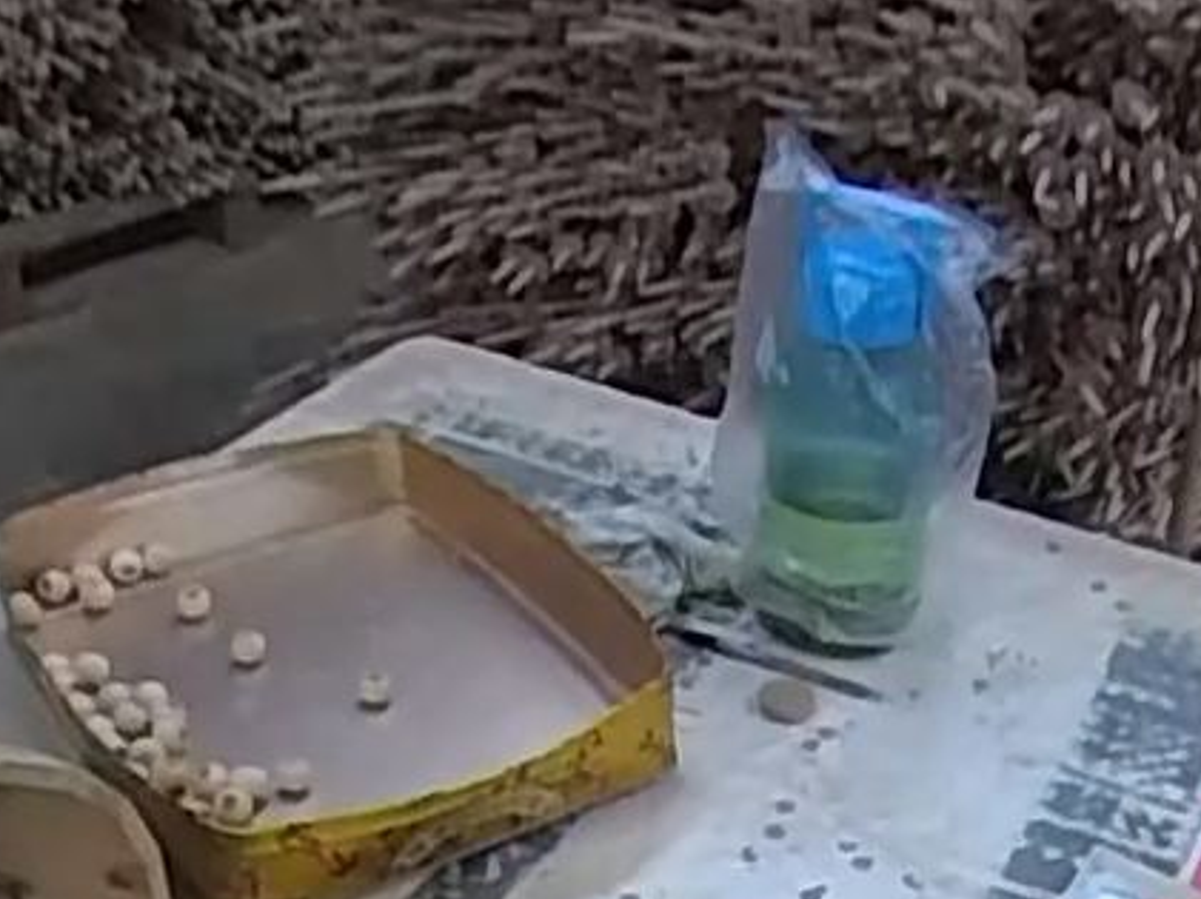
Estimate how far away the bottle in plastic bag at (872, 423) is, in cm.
109.9
